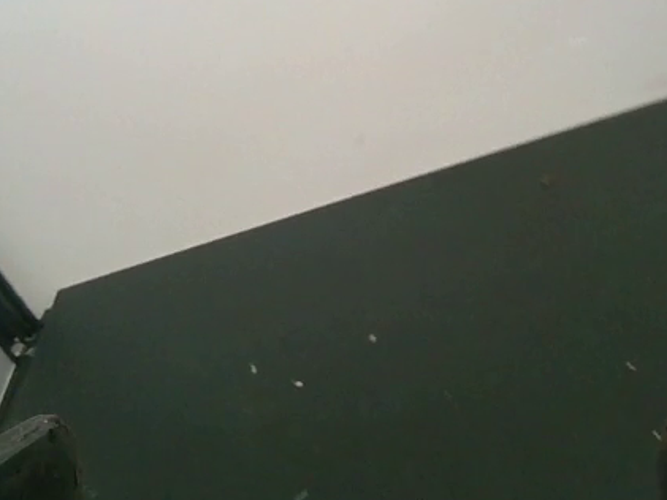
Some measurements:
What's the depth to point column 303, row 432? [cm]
About 38.2 centimeters.
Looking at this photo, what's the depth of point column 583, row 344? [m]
About 0.372 meters.
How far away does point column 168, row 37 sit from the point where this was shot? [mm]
About 483 millimeters.
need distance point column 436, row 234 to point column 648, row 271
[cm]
About 16.2 centimeters.
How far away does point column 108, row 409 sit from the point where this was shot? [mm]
About 452 millimeters.
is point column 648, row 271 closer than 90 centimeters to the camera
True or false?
True.
